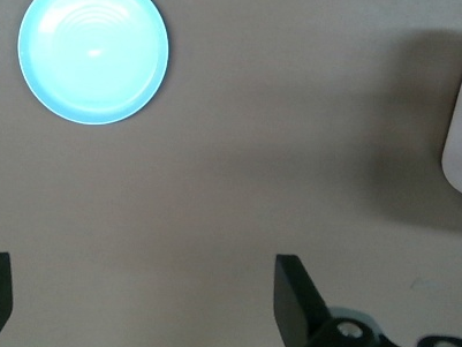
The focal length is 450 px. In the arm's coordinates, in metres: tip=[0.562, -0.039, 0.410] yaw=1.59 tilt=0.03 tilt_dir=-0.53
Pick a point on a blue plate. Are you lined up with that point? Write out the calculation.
Blue plate: at (93, 47)
Where the gripper would land: (168, 122)
Gap right in the image ≈ -0.090 m
Gap up in the image ≈ 0.098 m
Image right, in the arm's axes = (cos(yaw), sin(yaw)) = (cos(1.59), sin(1.59)) = (-0.019, 1.000)
Image up, in the arm's axes = (-sin(yaw), cos(yaw)) = (-1.000, -0.019)
Move = gap right × image right + gap up × image up = -0.090 × (-0.019, 1.000) + 0.098 × (-1.000, -0.019) = (-0.096, -0.092) m
Target = tip + move = (0.562, -0.039) + (-0.096, -0.092) = (0.466, -0.131) m
Length of the move = √((-0.096)² + (-0.092)²) = 0.133 m
Lined up (within 0.02 m)? 0.133 ≥ 0.02, so no
